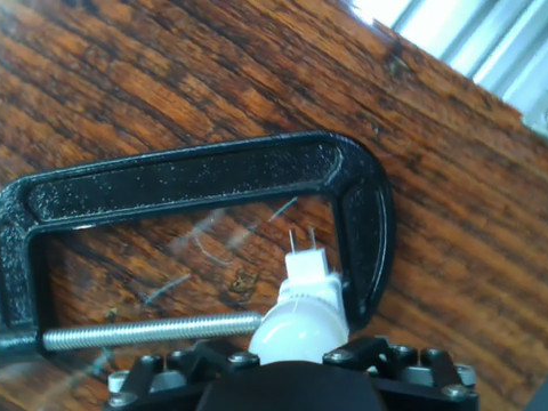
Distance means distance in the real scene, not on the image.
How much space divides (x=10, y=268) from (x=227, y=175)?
173 mm

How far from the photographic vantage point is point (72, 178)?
375 millimetres

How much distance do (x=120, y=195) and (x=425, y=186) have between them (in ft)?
0.695

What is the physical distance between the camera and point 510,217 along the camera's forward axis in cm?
34.0

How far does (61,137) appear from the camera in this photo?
1.265 feet

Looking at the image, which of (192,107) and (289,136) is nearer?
(289,136)

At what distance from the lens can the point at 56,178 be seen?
37.7cm

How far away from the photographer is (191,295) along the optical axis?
38.0 cm

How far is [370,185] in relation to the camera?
1.107 ft

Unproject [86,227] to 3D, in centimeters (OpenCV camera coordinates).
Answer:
(-13.7, 1.6, 38.7)

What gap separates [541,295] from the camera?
341 millimetres

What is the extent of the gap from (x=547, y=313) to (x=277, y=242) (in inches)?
7.46

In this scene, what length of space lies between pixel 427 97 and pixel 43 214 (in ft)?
0.921

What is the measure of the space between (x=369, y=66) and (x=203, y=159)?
129mm

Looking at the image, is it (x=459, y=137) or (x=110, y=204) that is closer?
(x=459, y=137)

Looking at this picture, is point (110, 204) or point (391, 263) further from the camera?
point (110, 204)

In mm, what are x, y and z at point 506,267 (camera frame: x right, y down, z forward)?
(157, 42, 343)

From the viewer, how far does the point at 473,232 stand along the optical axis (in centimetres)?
34.4

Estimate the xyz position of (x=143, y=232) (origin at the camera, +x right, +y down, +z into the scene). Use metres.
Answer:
(-0.095, 0.019, 0.381)

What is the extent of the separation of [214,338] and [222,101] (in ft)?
0.555

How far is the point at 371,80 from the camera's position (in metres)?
0.346
